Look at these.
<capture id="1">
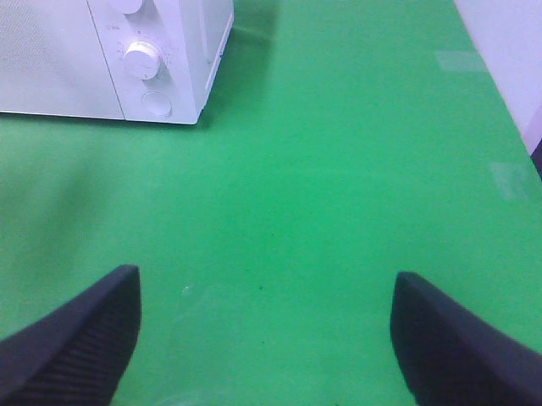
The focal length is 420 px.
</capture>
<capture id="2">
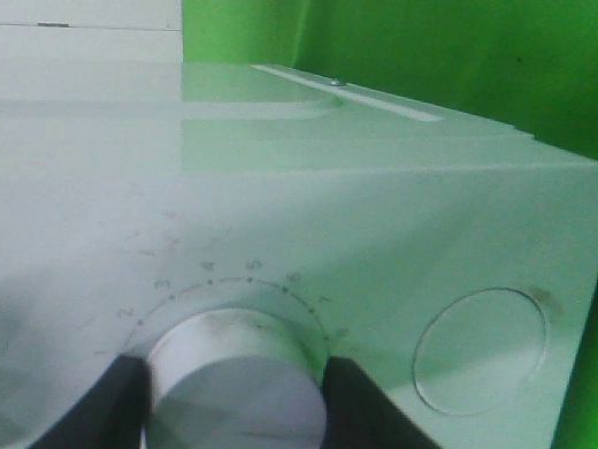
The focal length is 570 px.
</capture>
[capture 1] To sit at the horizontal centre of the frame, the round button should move right.
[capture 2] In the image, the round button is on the right.
